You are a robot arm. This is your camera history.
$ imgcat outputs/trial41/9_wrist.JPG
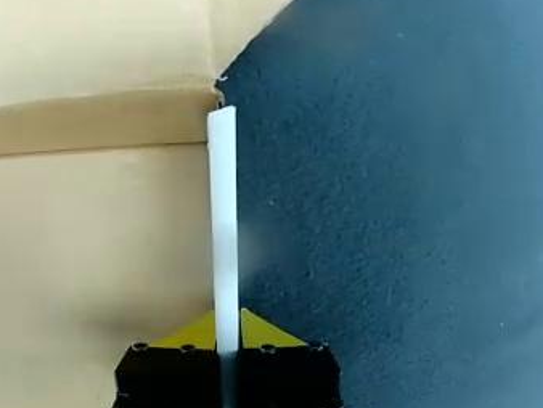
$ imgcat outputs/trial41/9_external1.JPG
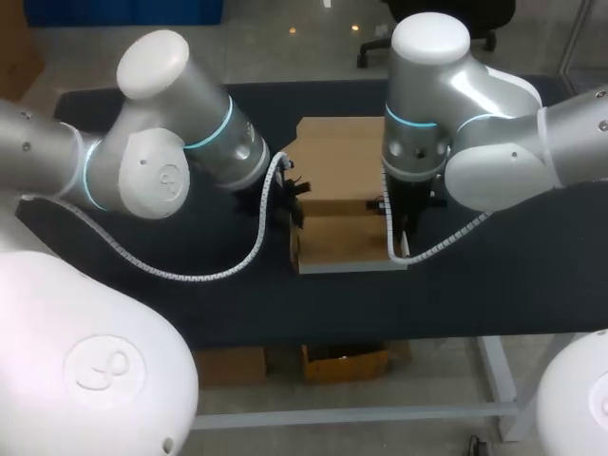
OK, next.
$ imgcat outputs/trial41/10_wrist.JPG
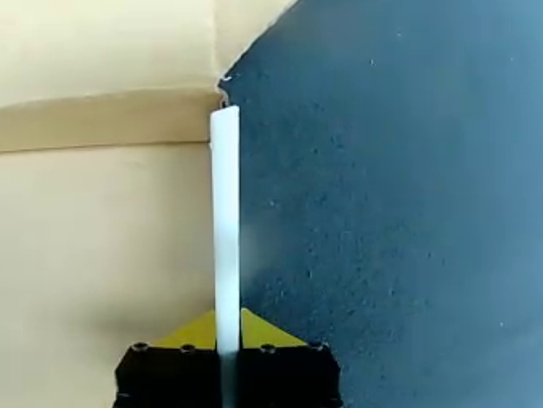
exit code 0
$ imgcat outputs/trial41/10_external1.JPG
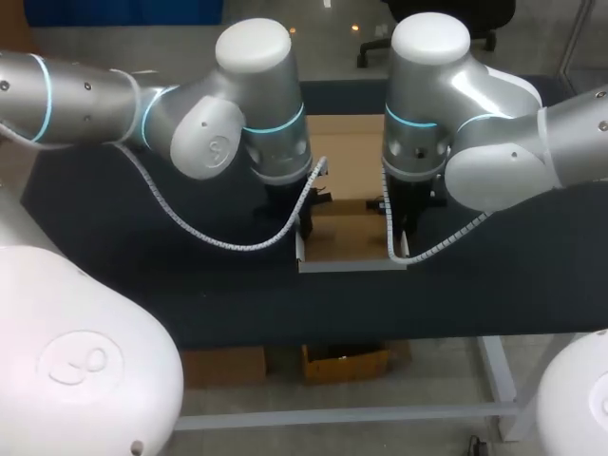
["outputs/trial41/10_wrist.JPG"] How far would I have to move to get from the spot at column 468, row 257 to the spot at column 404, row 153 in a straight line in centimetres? They're about 5.4 cm apart.
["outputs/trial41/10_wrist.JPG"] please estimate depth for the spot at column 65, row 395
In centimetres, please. The spot at column 65, row 395 sits about 9.9 cm away.
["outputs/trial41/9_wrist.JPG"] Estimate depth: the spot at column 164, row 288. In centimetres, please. 10.6 cm, roughly.
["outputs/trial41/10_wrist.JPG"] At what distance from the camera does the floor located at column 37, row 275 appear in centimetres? I'd say 9.9 cm.
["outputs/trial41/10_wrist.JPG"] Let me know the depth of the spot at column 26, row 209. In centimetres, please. 9.9 cm from the camera.
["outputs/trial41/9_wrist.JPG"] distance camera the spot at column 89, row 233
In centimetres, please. The spot at column 89, row 233 sits about 10.1 cm away.
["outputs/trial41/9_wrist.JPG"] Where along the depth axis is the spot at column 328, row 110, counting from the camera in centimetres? Close to 11.6 cm.
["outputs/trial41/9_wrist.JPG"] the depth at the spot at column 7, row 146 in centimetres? The spot at column 7, row 146 sits about 8.9 cm away.
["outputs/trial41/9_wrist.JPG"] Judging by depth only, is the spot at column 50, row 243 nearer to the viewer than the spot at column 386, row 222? yes
